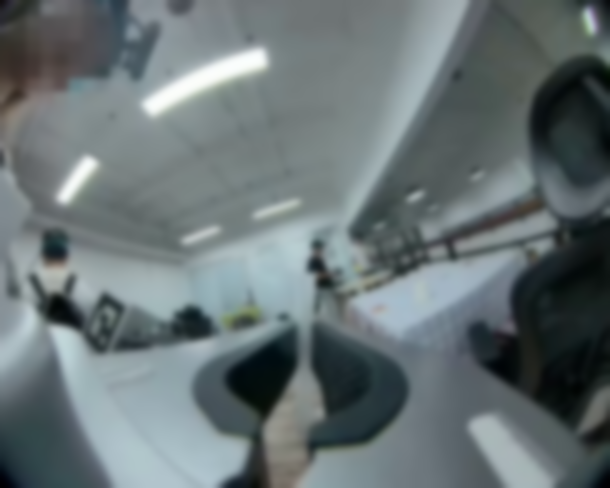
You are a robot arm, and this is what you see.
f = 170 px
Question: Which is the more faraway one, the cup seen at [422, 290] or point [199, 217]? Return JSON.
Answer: {"value": "point [199, 217]"}

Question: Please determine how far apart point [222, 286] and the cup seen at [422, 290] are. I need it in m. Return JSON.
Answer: {"value_m": 5.18}

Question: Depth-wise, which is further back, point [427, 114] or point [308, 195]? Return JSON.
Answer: {"value": "point [308, 195]"}

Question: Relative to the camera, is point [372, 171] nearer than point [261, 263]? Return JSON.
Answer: {"value": true}

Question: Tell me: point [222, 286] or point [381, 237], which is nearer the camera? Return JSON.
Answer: {"value": "point [222, 286]"}

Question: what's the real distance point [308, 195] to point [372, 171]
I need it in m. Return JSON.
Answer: {"value_m": 2.80}

